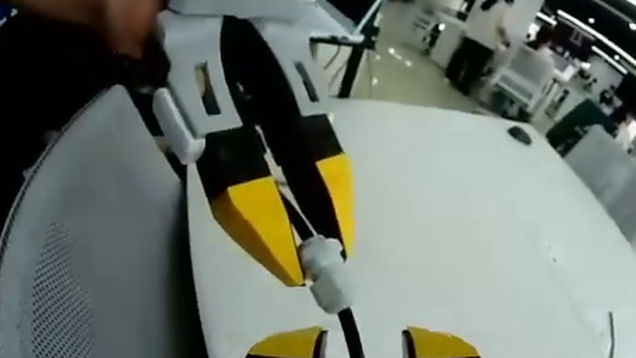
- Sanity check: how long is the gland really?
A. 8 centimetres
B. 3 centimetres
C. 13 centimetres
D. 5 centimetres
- B
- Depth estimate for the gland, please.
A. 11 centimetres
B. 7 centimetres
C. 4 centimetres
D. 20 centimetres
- A
